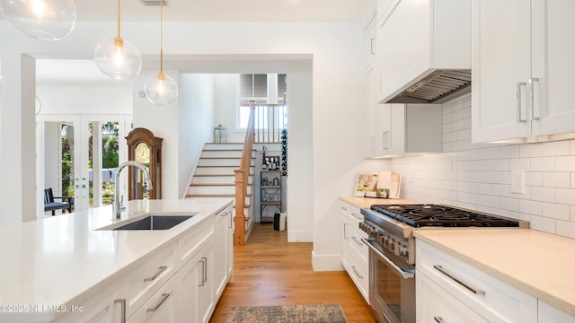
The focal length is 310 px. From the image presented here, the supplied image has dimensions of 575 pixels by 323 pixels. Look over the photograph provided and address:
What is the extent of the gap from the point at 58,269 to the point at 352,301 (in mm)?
2509

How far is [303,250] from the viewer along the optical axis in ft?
15.2

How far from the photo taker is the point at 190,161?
6449mm

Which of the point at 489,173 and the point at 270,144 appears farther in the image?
the point at 270,144

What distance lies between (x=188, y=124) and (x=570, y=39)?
5.95 metres

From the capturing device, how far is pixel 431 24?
1.80 meters

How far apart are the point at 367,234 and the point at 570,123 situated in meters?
1.77

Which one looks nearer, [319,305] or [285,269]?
[319,305]

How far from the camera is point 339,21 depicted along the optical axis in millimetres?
3781

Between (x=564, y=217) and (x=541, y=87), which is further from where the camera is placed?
(x=564, y=217)

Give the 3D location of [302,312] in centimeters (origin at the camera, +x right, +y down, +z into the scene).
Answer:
(13, 130, 269)

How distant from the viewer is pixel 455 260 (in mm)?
1323

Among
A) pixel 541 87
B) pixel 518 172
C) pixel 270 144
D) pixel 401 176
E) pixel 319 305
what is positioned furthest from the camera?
pixel 270 144

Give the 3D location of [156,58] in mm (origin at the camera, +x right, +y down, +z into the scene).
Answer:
(-1652, -1300, 3955)

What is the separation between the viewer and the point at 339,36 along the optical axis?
12.6ft

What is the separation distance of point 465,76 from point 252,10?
2462 mm

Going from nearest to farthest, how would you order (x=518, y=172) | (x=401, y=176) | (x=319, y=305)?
(x=518, y=172)
(x=319, y=305)
(x=401, y=176)

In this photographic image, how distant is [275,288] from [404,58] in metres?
2.47

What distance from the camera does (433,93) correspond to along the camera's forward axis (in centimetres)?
241

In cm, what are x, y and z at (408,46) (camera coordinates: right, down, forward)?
(80, -76, 207)

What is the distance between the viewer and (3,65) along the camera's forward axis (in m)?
3.78

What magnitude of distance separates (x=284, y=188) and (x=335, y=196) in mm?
3387

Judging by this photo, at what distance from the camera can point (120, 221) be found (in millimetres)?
2039
